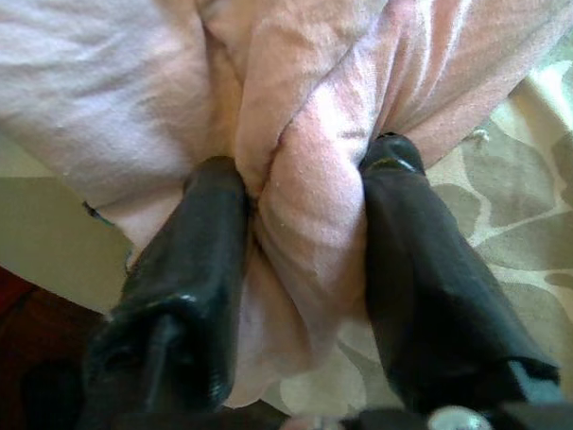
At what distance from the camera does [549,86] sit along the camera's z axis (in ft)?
0.300

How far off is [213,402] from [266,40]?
6.5 centimetres

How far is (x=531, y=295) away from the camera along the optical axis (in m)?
0.104

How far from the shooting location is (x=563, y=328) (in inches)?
4.11

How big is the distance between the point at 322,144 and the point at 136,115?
0.040 meters

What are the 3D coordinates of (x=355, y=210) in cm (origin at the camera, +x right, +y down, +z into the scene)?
(1.3, -0.1, 7.1)

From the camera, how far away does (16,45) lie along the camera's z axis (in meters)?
0.064

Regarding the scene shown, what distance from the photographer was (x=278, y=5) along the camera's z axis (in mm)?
65

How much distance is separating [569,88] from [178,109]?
0.308ft

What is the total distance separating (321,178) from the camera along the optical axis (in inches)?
2.69

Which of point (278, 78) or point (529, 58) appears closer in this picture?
point (278, 78)

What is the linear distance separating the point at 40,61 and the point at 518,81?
108mm

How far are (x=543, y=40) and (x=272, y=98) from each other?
74 millimetres

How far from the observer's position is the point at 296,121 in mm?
70

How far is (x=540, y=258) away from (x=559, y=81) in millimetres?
46

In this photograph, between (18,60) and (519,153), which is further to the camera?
(519,153)

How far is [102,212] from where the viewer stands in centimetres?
9.4

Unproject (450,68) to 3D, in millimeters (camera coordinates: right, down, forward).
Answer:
(39, -35, 89)

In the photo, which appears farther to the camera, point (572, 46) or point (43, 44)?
point (572, 46)

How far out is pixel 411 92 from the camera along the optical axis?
0.086m

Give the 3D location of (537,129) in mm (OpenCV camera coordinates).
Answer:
(64, -22, 94)
